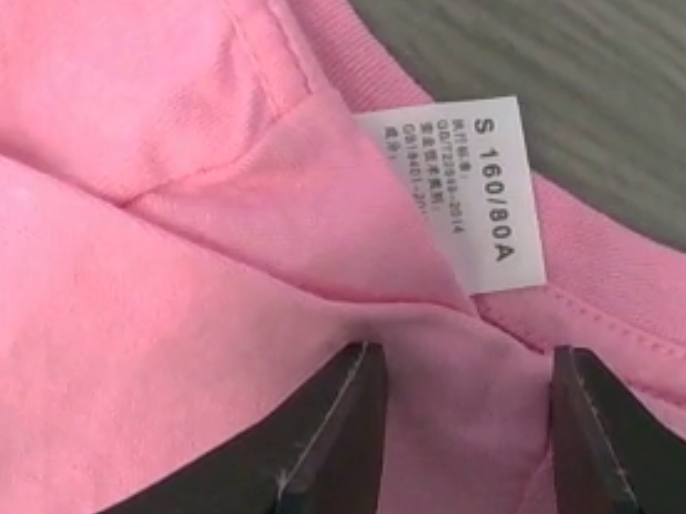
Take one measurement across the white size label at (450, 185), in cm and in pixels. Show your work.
Actual span: about 3.0 cm
Opposite edges: (437, 103), (469, 292)
Apparent span = sqrt((469 - 437)^2 + (292 - 103)^2) = 192 px
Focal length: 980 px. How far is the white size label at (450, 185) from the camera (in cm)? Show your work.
Distance from the camera = focal length * actual span / apparent span = 980 * 3.0 / 192 = 15.3 cm
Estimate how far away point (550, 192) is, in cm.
15.6
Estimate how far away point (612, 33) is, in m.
0.161
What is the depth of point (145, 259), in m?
0.143
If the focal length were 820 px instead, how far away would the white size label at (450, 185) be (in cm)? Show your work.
Distance from the camera = focal length * actual span / apparent span = 820 * 3.0 / 192 = 12.8 cm
